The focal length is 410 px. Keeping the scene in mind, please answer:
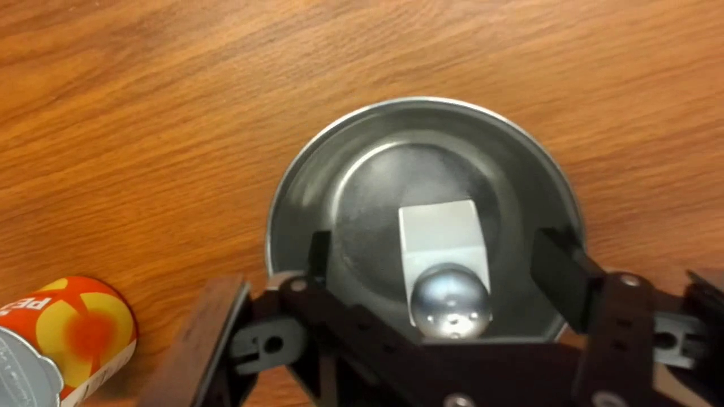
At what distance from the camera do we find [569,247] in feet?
0.451

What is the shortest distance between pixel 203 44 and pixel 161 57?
0.92 inches

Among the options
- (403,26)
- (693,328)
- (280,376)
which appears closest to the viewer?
(693,328)

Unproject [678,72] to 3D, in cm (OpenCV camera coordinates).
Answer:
(13.1, -5.6, 17.3)

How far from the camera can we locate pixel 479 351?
90 millimetres

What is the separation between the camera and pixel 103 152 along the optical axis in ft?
0.733

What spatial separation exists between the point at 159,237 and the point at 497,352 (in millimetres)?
201

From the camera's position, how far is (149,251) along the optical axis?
234mm

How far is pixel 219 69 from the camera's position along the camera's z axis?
7.98 inches

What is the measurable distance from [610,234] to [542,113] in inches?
2.56

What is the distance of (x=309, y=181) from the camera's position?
19.3 centimetres

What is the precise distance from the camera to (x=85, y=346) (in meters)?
0.210

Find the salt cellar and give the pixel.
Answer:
(443,232)

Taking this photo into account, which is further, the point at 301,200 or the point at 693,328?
the point at 301,200

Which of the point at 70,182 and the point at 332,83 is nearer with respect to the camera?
the point at 332,83

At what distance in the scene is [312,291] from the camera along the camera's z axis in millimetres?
111

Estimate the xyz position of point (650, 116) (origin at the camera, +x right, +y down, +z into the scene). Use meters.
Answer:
(0.124, -0.038, 0.179)

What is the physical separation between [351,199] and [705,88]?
6.23 inches

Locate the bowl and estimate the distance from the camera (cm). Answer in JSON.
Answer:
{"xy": [374, 170], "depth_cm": 20.0}
